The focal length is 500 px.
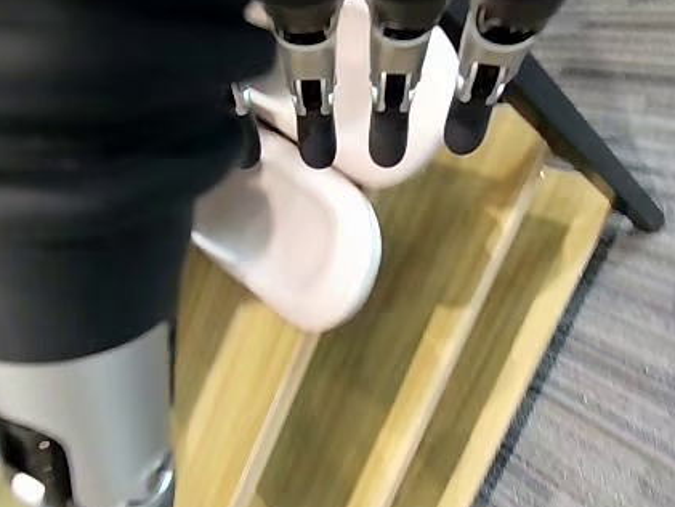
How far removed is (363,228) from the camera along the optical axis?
0.886ft

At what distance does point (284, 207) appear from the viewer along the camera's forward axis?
0.31 m

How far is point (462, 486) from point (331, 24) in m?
0.58

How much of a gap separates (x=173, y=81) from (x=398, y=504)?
25.73 inches

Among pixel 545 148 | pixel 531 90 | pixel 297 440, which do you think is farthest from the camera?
pixel 297 440

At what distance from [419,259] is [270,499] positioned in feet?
0.95

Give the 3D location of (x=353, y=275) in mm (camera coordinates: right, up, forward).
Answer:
(9, -11, 266)

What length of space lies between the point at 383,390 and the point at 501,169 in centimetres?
21.7

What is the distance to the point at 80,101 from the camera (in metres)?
0.04

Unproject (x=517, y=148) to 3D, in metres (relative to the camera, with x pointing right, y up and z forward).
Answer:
(0.148, 0.087, 0.430)

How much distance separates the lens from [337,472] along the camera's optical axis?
0.47m

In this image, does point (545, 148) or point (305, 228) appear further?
point (545, 148)

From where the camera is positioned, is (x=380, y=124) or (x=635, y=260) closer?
(x=380, y=124)

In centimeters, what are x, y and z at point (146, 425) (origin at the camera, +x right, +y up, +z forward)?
(-2.5, -2.2, 6.3)

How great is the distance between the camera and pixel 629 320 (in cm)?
60.0

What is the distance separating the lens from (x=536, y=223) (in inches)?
22.87

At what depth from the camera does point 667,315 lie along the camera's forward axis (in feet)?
1.90

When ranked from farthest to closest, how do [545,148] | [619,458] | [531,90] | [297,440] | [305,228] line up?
[619,458]
[297,440]
[545,148]
[531,90]
[305,228]

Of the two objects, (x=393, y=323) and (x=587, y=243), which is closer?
(x=393, y=323)

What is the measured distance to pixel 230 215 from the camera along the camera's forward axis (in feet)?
1.13

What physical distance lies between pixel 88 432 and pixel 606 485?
654mm

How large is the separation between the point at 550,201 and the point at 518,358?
177 millimetres

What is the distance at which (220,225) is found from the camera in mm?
344
